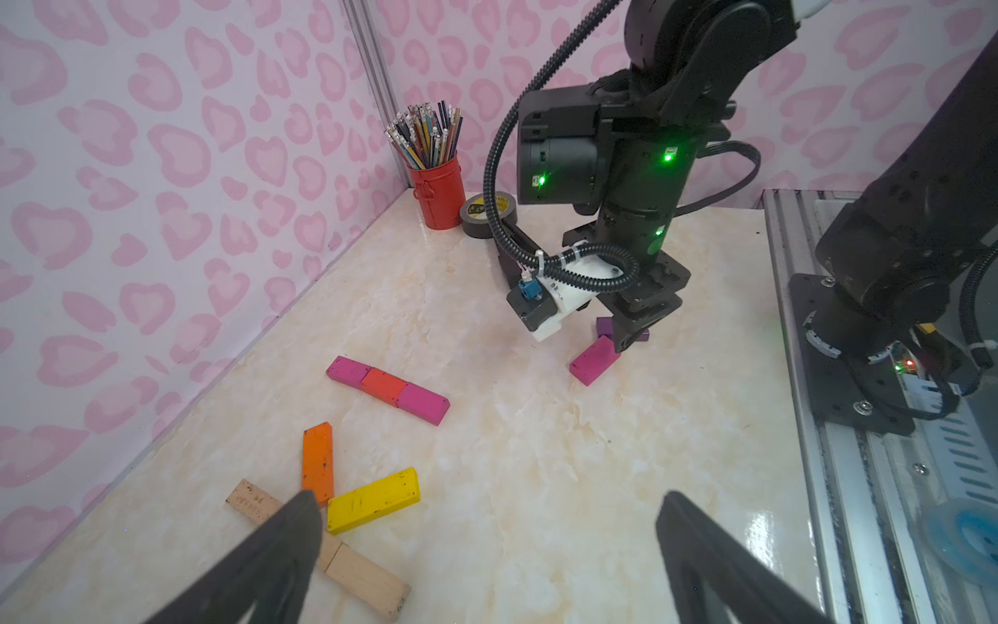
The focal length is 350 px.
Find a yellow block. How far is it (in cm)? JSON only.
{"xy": [390, 495], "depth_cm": 34.9}
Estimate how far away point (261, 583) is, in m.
0.07
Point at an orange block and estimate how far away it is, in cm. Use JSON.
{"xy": [379, 384], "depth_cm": 44.3}
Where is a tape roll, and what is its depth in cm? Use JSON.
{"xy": [473, 211], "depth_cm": 65.0}
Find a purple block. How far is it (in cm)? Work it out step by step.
Position in the image: (424, 404)
Endpoints: (400, 392), (445, 414)
Span in the image = √((445 − 400)² + (414 − 392)²) = 50 px
Real span ≈ 6.3 cm
Distance = focal length × real span ÷ span in the image = 350 × 6.3 ÷ 50 = 44.1 cm
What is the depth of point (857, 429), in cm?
32.8
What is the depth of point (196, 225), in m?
0.49
